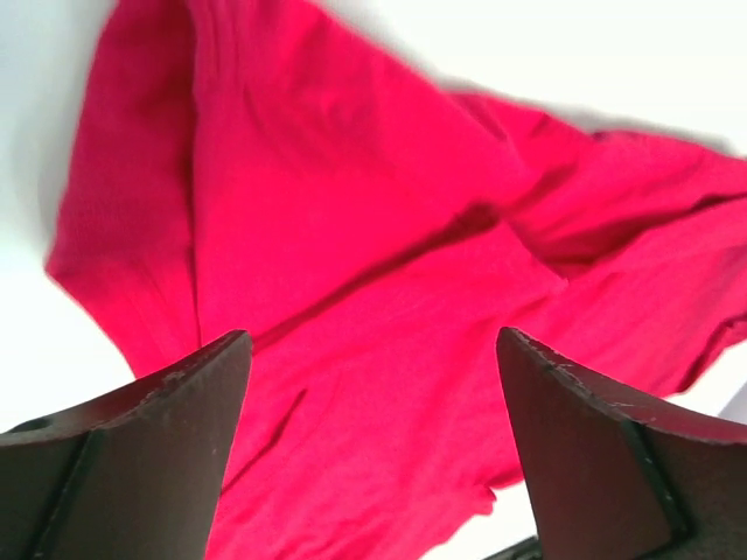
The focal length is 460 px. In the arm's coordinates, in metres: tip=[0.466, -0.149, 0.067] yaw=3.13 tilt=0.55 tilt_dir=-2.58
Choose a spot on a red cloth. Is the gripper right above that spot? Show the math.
Red cloth: at (374, 233)
Spot straight below the gripper: (316, 266)
Gap right in the picture ≈ 0.026 m
Gap up in the picture ≈ 0.009 m
Picture right, in the arm's axes = (cos(yaw), sin(yaw)) = (cos(3.13), sin(3.13)) = (-1.000, 0.012)
Picture up, in the arm's axes = (-sin(yaw), cos(yaw)) = (-0.012, -1.000)
Move = gap right × picture right + gap up × picture up = 0.026 × (-1.000, 0.012) + 0.009 × (-0.012, -1.000) = (-0.026, -0.009) m
New position = tip + move = (0.466, -0.149) + (-0.026, -0.009) = (0.440, -0.158) m
Length of the move = √((-0.026)² + (-0.009)²) = 0.028 m
Lined up (within 0.02 m)? 0.028 ≥ 0.02, so no
